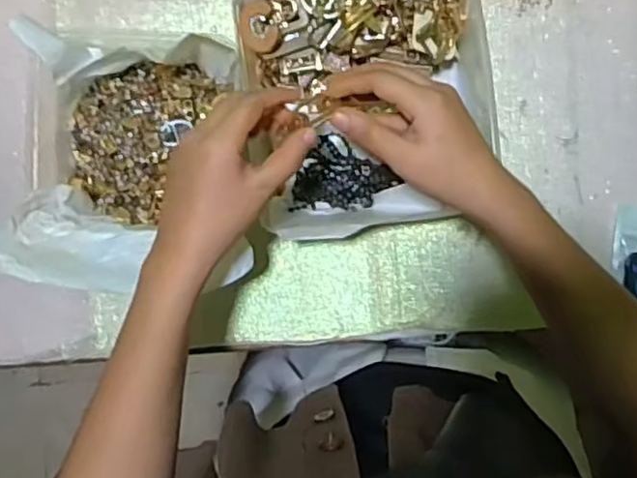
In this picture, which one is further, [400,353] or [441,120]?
[400,353]

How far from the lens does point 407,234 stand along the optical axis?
1.878ft

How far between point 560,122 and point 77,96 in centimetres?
41.5

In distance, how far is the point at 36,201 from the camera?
51.2cm

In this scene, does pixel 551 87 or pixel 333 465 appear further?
pixel 551 87

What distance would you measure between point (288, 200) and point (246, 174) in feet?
0.473

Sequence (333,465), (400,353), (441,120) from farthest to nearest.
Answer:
1. (400,353)
2. (441,120)
3. (333,465)

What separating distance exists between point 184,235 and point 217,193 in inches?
1.33

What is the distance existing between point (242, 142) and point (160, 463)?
20.5 centimetres

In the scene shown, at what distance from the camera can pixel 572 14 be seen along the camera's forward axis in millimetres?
546

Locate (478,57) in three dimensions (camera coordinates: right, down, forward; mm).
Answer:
(132, -150, 518)

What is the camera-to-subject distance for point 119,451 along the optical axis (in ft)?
1.296

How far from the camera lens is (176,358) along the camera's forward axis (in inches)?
16.26

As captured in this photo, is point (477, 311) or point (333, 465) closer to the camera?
point (333, 465)

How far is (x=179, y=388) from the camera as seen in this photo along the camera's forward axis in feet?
1.397

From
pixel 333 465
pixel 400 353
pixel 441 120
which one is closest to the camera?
pixel 333 465

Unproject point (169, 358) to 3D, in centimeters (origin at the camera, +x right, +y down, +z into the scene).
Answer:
(-9.1, 7.3, 40.9)

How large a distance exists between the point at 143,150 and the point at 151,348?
0.620ft

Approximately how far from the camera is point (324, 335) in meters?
0.580

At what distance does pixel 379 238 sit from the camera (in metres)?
0.575

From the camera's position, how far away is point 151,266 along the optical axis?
0.419 m

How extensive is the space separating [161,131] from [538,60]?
12.93 inches

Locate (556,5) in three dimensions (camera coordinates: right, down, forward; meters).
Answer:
(0.210, -0.206, 0.548)
